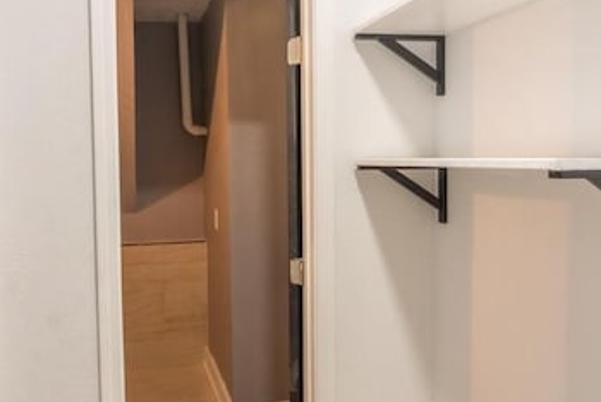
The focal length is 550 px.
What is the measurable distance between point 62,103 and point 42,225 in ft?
1.17

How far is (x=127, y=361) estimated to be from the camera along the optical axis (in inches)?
145

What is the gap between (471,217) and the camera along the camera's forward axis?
175cm

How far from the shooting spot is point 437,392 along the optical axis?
1940 millimetres

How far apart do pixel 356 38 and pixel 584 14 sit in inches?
26.4

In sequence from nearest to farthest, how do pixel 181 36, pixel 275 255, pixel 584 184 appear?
pixel 584 184, pixel 275 255, pixel 181 36

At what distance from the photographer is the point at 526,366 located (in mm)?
1534

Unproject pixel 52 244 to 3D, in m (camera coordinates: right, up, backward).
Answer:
(-0.72, -0.13, -1.51)

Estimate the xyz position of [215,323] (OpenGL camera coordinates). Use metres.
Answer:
(-0.54, -0.77, -3.42)

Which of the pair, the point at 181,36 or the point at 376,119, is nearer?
the point at 376,119

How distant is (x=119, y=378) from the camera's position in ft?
5.19

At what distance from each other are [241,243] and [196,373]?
4.13ft

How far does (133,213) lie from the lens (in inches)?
171

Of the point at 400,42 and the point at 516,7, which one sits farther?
the point at 400,42

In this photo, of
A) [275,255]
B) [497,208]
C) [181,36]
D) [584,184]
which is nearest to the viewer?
[584,184]

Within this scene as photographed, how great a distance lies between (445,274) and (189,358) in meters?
2.40

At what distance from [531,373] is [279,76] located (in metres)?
1.67

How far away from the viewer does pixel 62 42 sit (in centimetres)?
150

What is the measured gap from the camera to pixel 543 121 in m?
1.46

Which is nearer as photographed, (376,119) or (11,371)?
(11,371)

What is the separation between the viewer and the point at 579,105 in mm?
1350

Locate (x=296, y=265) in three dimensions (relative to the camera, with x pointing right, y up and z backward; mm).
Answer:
(-21, -226, -1932)

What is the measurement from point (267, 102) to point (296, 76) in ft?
2.95
